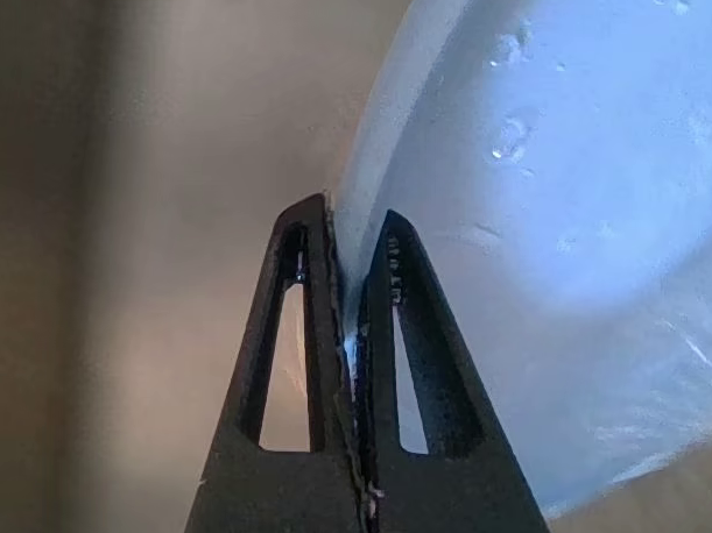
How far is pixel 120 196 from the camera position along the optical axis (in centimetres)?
33.5

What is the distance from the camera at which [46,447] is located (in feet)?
0.931

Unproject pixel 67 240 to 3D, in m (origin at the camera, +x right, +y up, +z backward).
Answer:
(-0.108, 0.010, -0.273)

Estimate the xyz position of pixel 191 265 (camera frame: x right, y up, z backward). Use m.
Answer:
(-0.084, 0.000, -0.377)

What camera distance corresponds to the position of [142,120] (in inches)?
13.58

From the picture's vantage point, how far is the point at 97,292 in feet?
1.044

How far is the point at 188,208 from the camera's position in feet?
1.225

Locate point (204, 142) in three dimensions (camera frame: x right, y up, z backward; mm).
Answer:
(-76, 62, -373)

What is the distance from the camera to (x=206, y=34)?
1.185 feet

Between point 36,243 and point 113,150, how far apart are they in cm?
7.5

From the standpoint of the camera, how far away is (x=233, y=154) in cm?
38.0

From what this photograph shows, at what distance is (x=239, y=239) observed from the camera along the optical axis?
381 mm

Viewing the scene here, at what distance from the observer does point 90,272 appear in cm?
30.7
